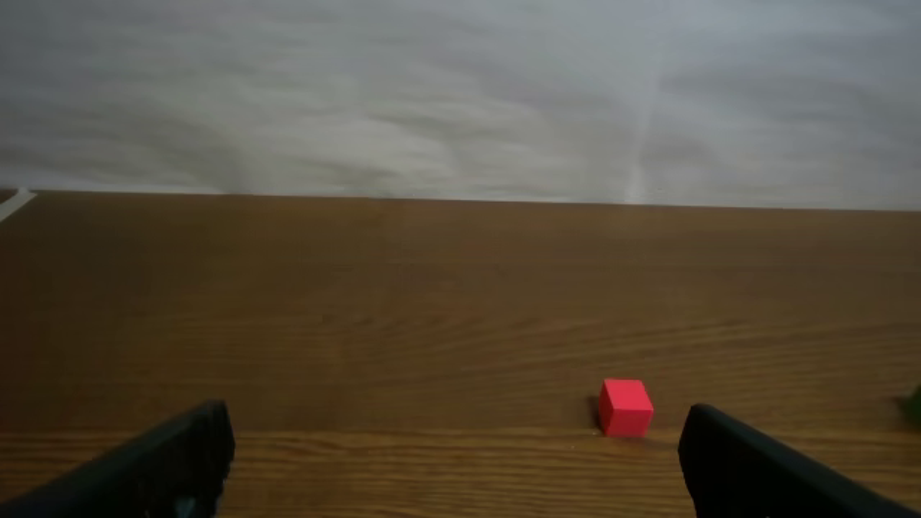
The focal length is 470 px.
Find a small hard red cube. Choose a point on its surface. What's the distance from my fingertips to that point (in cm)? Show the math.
Where the fingertips would meet: at (451, 432), depth ≈ 9.6 cm
Small hard red cube: at (625, 405), depth ≈ 29.7 cm
Ahead = object depth − fingertip depth = 29.7 − 9.6 = 20.1 cm
Right of the fingertips ≈ 11.2 cm
Down from the fingertips ≈ 5.7 cm
Distance = √(ahead² + right² + down²) = √(20.1² + 11.2² + 5.7²) = 23.7 cm
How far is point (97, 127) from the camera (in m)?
0.580
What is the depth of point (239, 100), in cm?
56.7
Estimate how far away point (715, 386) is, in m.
0.349
